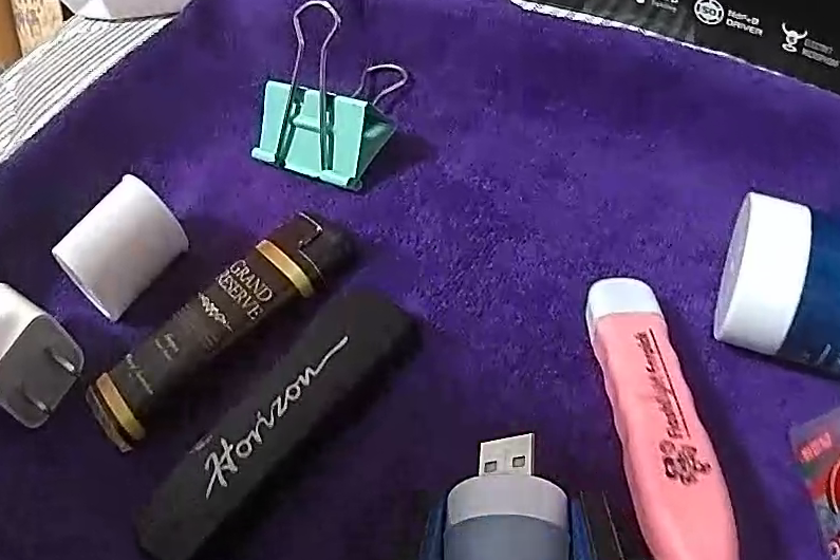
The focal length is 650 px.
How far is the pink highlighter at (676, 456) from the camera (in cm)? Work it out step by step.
Real size ≈ 1.7 cm
Edges: (625, 470), (714, 447)
Size in the image = √((714 - 625)² + (470 - 447)²) = 92 px
Depth = focal length · real size / size in the image = 650 · 1.7 / 92 = 12.0 cm
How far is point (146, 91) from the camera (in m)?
0.19
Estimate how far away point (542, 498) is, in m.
0.11
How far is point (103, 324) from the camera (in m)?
0.16
